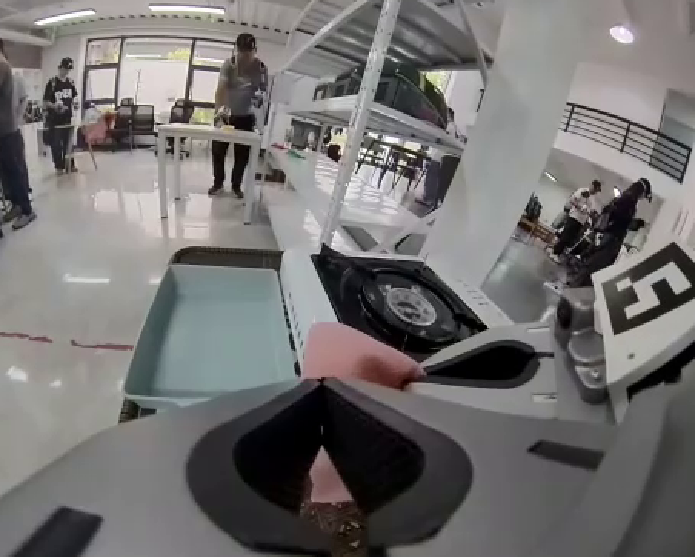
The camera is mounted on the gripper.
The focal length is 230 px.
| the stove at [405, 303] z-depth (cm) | 30 |
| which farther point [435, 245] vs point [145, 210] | point [145, 210] |
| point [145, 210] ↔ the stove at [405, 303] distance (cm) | 244 |
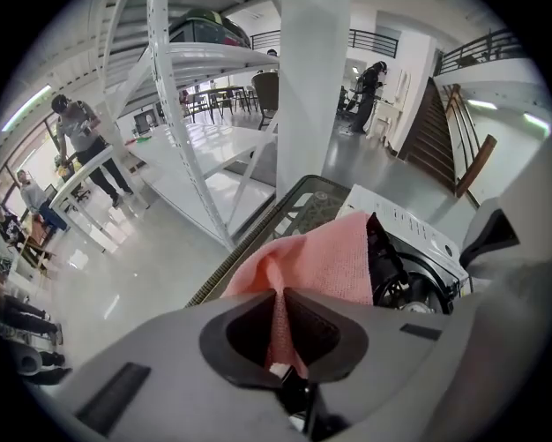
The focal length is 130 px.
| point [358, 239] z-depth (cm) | 13 |
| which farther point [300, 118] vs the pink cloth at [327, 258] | point [300, 118] |
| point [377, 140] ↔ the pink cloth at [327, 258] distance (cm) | 336 |
